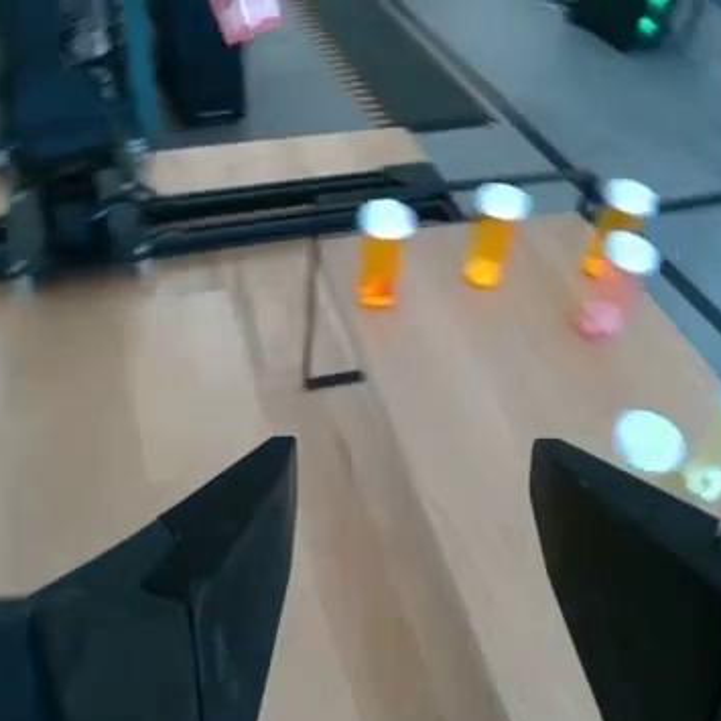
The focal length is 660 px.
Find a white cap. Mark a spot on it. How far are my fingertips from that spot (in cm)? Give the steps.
Where the fingertips would meet: pixel (410, 472), depth ≈ 10.9 cm
White cap: pixel (646, 437), depth ≈ 26.5 cm
Ahead = object depth − fingertip depth = 26.5 − 10.9 = 15.6 cm
Right of the fingertips ≈ 11.1 cm
Down from the fingertips ≈ 1.3 cm
Distance = √(ahead² + right² + down²) = √(15.6² + 11.1² + 1.3²) = 19.2 cm
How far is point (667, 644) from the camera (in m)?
0.067
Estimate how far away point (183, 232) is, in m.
0.646
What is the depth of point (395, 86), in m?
2.859
